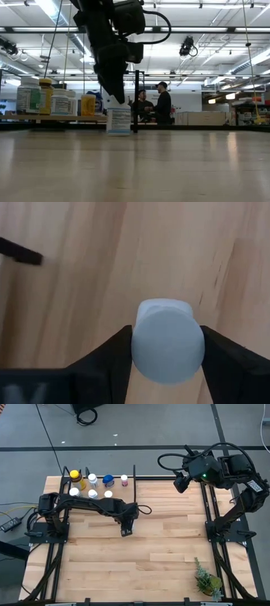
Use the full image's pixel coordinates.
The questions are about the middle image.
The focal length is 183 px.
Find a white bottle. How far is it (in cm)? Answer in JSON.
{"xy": [167, 341], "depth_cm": 9.3}
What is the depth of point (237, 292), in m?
0.181
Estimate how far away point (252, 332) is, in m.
0.183
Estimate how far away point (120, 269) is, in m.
0.176
